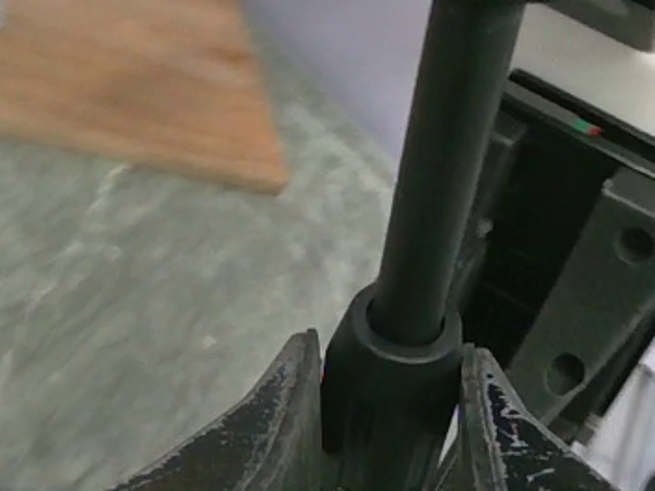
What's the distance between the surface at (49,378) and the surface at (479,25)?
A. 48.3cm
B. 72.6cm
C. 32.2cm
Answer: C.
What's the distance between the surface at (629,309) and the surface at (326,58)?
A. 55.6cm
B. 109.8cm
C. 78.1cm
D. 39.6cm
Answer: A.
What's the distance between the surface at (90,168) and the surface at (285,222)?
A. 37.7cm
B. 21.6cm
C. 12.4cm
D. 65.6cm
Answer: C.
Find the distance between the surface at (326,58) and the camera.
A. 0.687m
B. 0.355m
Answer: A.
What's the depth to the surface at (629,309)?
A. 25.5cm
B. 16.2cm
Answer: B.
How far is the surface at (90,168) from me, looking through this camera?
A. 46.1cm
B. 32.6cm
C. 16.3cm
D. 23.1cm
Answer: A.
